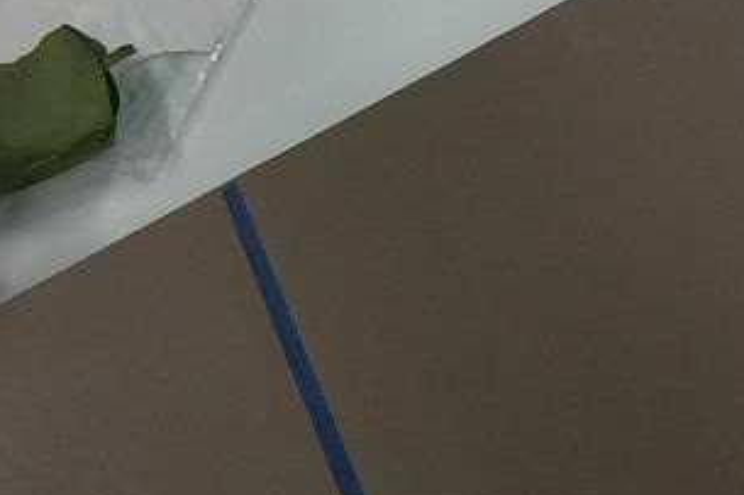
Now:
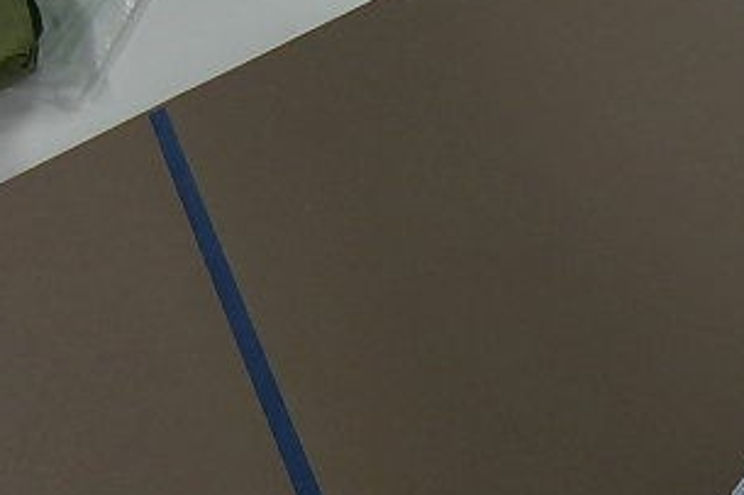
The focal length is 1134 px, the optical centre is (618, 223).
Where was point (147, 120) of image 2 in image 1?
[220, 194]
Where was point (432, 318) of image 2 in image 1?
[496, 385]
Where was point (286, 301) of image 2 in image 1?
[355, 370]
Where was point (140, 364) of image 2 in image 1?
[216, 434]
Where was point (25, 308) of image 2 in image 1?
[107, 380]
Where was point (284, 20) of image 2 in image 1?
[348, 88]
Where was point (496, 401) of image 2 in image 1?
[560, 468]
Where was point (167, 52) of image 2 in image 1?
[237, 122]
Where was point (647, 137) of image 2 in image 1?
[703, 202]
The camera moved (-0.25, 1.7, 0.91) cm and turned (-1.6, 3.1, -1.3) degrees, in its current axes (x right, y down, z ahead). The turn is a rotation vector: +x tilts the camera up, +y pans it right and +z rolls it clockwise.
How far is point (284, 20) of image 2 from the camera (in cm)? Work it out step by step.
Match in image 1: (348, 88)
Lens distortion: small
Without the rotation = (348, 88) rotated by (1.6, -3.1, 1.3) degrees = (285, 47)
Parallax in y = 47 - 20 = 27 px
Pixels from centre = 47 - 223 = -176 px
Depth = (focal length * move down - pixels from centre * move ahead) / parallax = (1134 * 1.7 - (-176) * 0.91) / 27 = (1927.8 - (-160.16)) / 27 = 2087.96 / 27 = 77.3 cm
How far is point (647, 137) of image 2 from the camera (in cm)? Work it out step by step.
Match in image 1: (703, 202)
Lens distortion: small
Without the rotation = (703, 202) rotated by (1.6, -3.1, 1.3) degrees = (642, 172)
Parallax in y = 172 - 137 = 35 px
Pixels from centre = 172 - 223 = -51 px
Depth = (focal length * move down - pixels from centre * move ahead) / parallax = (1134 * 1.7 - (-51) * 0.91) / 35 = (1927.8 - (-46.41)) / 35 = 1974.21 / 35 = 56.4 cm
